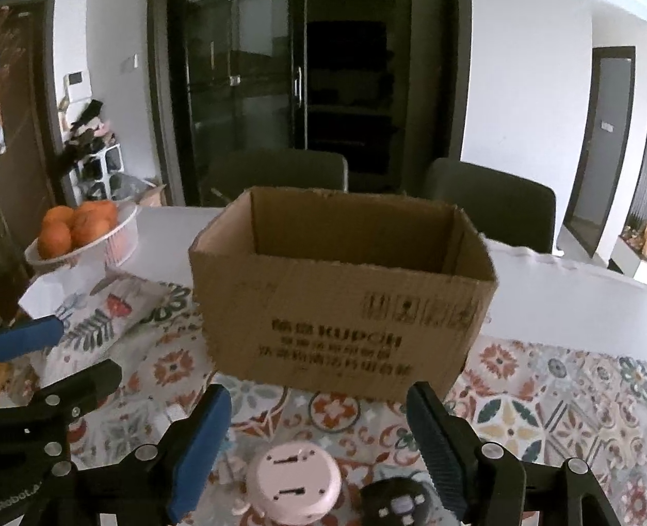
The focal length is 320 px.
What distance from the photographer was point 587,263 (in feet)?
6.907

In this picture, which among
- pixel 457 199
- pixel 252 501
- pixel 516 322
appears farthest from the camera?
pixel 457 199

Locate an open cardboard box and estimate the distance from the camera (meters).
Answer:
(344, 306), 0.224 meters

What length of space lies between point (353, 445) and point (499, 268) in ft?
1.362

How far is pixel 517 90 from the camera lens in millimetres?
1026

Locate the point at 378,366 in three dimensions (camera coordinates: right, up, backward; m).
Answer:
(0.047, -0.085, -0.252)

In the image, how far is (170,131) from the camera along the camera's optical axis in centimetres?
153.6

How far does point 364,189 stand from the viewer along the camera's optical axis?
168.3 centimetres

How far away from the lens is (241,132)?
155.2 cm

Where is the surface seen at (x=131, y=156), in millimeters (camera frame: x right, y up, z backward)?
(-1143, 684, -1605)

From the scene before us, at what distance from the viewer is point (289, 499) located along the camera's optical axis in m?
0.172

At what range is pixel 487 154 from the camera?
1.210 metres

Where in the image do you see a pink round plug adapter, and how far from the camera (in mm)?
[293,487], 181 mm

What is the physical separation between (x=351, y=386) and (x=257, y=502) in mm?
136

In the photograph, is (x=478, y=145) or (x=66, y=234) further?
(x=478, y=145)

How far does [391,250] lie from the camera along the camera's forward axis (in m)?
0.351

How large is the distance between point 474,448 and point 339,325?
169 mm

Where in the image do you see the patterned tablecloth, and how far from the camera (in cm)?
(571, 414), 24.7 cm

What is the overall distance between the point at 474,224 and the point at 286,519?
757mm

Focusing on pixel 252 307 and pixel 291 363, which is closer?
pixel 252 307
